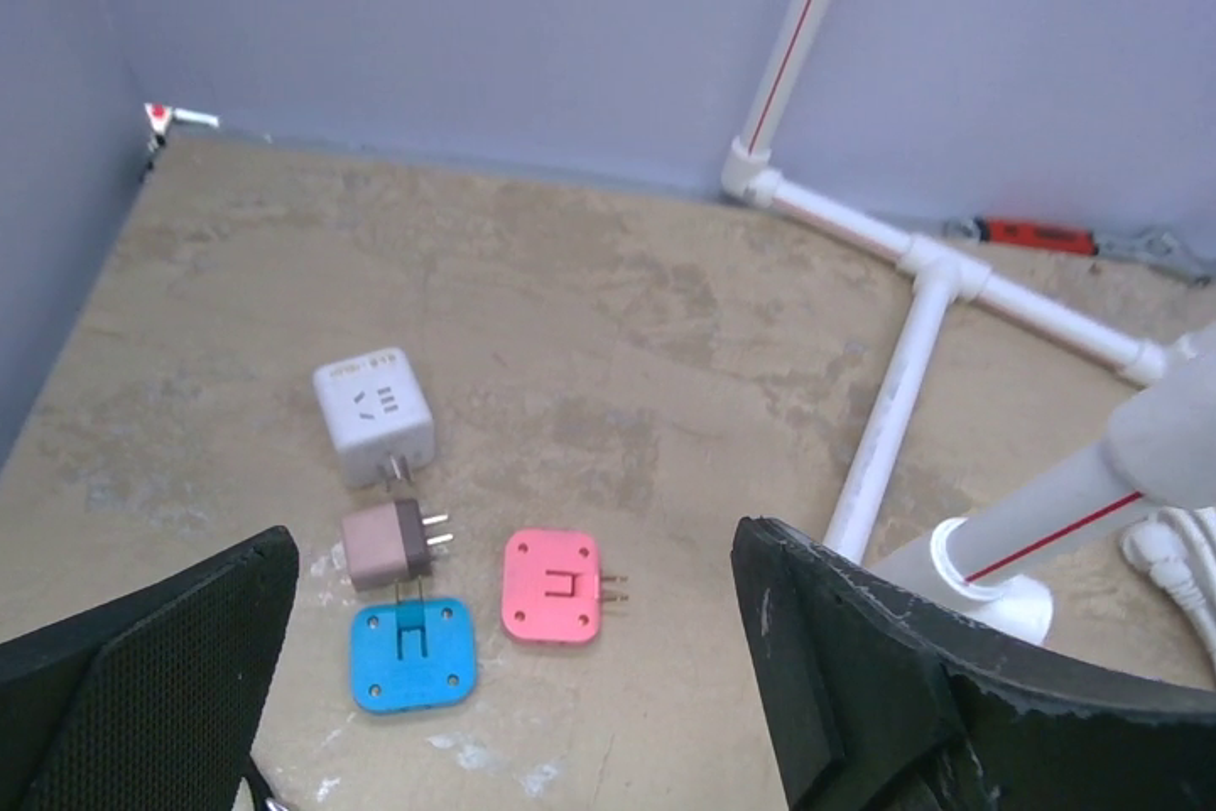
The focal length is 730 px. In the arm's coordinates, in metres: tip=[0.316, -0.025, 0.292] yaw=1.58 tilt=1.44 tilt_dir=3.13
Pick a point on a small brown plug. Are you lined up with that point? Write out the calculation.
Small brown plug: at (387, 544)
Spot straight below the gripper: (480, 754)
Gap right in the picture ≈ -0.058 m
Gap up in the picture ≈ 0.101 m
Picture right, in the arm's axes = (cos(yaw), sin(yaw)) = (cos(1.58), sin(1.58)) = (-0.009, 1.000)
Picture up, in the arm's axes = (-sin(yaw), cos(yaw)) = (-1.000, -0.009)
Move = gap right × picture right + gap up × picture up = -0.058 × (-0.009, 1.000) + 0.101 × (-1.000, -0.009) = (-0.100, -0.059) m
Target = tip + move = (0.316, -0.025) + (-0.100, -0.059) = (0.216, -0.084) m
Length of the move = √((-0.100)² + (-0.059)²) = 0.116 m
Lined up (within 0.02 m)? 0.116 ≥ 0.02, so no
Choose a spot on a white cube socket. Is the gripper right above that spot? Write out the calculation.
White cube socket: at (375, 414)
Spot straight below the gripper: (480, 754)
Gap right in the picture ≈ -0.070 m
Gap up in the picture ≈ 0.164 m
Picture right, in the arm's axes = (cos(yaw), sin(yaw)) = (cos(1.58), sin(1.58)) = (-0.009, 1.000)
Picture up, in the arm's axes = (-sin(yaw), cos(yaw)) = (-1.000, -0.009)
Move = gap right × picture right + gap up × picture up = -0.070 × (-0.009, 1.000) + 0.164 × (-1.000, -0.009) = (-0.163, -0.071) m
Target = tip + move = (0.316, -0.025) + (-0.163, -0.071) = (0.153, -0.096) m
Length of the move = √((-0.163)² + (-0.071)²) = 0.178 m
Lined up (within 0.02 m)? 0.178 ≥ 0.02, so no
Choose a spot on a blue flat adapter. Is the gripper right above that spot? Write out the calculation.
Blue flat adapter: at (412, 654)
Spot straight below the gripper: (480, 754)
Gap right in the picture ≈ -0.039 m
Gap up in the picture ≈ 0.045 m
Picture right, in the arm's axes = (cos(yaw), sin(yaw)) = (cos(1.58), sin(1.58)) = (-0.009, 1.000)
Picture up, in the arm's axes = (-sin(yaw), cos(yaw)) = (-1.000, -0.009)
Move = gap right × picture right + gap up × picture up = -0.039 × (-0.009, 1.000) + 0.045 × (-1.000, -0.009) = (-0.045, -0.039) m
Target = tip + move = (0.316, -0.025) + (-0.045, -0.039) = (0.271, -0.064) m
Length of the move = √((-0.045)² + (-0.039)²) = 0.060 m
Lined up (within 0.02 m)? 0.060 ≥ 0.02, so no
